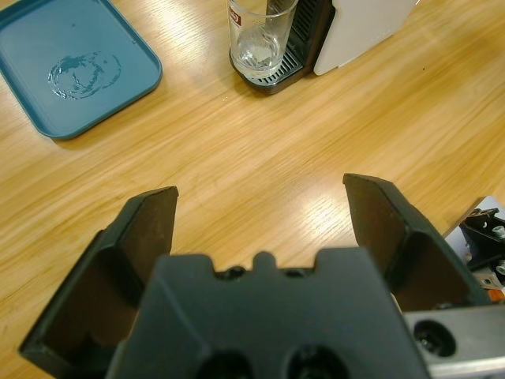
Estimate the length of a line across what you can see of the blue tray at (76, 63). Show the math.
Physical size ≈ 17.1 cm
Edges: (12, 89), (125, 20)
Size in the image = √((125 − 12)² + (89 − 20)²) = 132 px
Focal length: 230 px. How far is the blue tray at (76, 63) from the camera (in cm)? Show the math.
Depth = focal length × physical size / size in the image = 230 × 17.1 / 132 = 29.8 cm
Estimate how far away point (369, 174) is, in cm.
31.1
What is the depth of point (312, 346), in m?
0.041
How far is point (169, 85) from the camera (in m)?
0.310
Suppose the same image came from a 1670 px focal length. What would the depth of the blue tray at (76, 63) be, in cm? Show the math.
Depth = focal length × physical size / size in the image = 1670 × 17.1 / 132 = 216.3 cm
